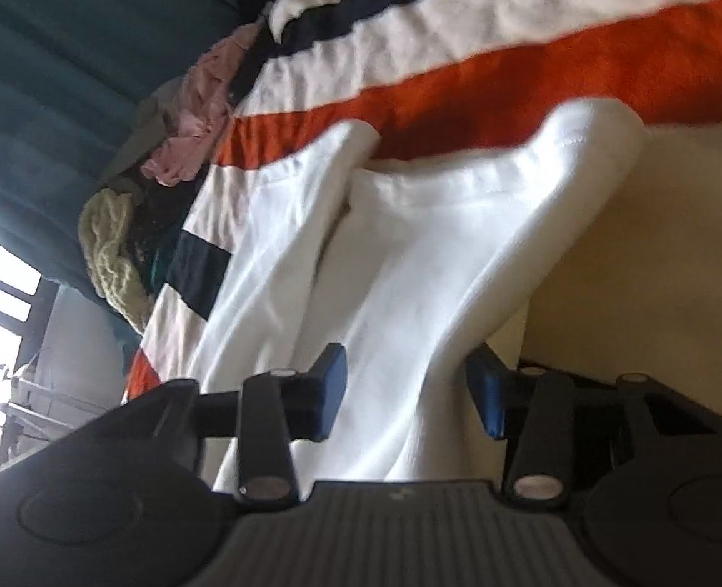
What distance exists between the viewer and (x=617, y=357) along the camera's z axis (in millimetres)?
153

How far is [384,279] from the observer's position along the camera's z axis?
0.945 ft

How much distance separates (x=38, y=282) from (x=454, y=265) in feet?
6.340

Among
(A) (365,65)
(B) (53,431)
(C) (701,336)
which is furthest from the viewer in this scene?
(B) (53,431)

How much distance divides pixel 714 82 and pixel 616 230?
82mm

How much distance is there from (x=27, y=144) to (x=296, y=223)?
65.14 inches

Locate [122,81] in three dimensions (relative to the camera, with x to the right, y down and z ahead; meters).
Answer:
(-0.963, -0.797, 1.526)

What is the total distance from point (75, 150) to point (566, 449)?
1872mm

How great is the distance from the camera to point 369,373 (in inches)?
10.50

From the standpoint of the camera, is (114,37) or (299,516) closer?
(299,516)

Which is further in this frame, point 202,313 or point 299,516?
point 202,313

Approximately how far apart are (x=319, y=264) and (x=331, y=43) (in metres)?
0.371

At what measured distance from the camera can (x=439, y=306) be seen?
0.243 metres

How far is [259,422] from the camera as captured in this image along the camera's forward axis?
82 millimetres

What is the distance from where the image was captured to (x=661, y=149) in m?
0.158

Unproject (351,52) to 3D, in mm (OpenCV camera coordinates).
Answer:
(-15, -279, 494)

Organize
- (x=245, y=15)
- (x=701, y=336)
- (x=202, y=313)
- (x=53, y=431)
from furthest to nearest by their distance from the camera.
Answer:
(x=245, y=15) > (x=53, y=431) > (x=202, y=313) > (x=701, y=336)

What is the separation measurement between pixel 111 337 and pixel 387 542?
189.0 cm

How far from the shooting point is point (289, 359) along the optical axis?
1.072 feet

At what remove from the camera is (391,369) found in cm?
25.4

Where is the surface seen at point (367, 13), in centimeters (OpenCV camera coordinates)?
(0.2, -33.2, 48.5)

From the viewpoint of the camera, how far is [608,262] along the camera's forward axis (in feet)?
0.544

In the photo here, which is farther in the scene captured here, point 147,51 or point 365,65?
point 147,51
